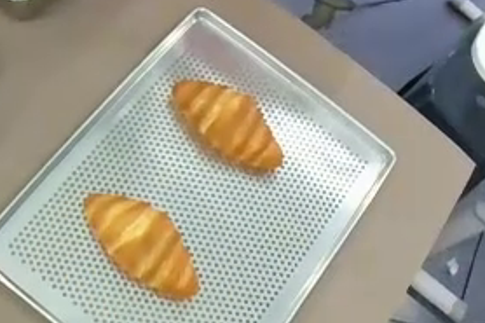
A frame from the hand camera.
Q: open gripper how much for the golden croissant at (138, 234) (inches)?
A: 2.7
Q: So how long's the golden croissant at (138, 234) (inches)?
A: 5.6
